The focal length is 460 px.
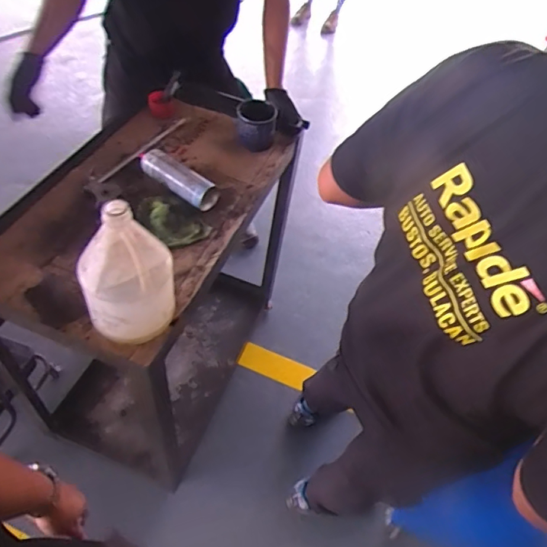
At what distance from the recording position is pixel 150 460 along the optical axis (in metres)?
1.346

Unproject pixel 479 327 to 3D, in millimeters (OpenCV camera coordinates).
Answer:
(196, 52, 440)

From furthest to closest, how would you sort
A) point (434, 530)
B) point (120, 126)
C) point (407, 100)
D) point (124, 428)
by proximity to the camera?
point (124, 428) > point (434, 530) > point (120, 126) > point (407, 100)

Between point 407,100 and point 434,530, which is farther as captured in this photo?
point 434,530

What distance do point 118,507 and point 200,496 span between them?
333 mm

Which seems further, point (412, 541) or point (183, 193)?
point (412, 541)

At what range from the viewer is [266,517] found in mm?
1538

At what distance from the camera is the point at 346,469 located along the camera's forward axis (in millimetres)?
1069

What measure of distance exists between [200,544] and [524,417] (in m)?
1.451

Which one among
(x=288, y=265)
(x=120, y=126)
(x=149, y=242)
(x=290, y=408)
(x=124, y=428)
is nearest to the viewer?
(x=149, y=242)

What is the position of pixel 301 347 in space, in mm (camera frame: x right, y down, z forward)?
(112, 302, 1871)

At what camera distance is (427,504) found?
4.379 ft

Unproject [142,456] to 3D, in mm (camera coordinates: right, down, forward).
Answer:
(-401, 560, 1406)

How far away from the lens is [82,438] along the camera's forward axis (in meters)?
1.453

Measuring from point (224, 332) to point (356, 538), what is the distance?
2.729ft

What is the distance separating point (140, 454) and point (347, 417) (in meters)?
0.660

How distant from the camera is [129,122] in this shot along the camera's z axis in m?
1.201

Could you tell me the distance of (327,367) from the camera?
127.6cm

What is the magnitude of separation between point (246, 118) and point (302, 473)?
112.6 cm

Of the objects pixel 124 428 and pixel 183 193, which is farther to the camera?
pixel 124 428

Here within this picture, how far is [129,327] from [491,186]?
0.585 m

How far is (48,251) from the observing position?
0.987 metres

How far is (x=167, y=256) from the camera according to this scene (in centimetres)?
75.1
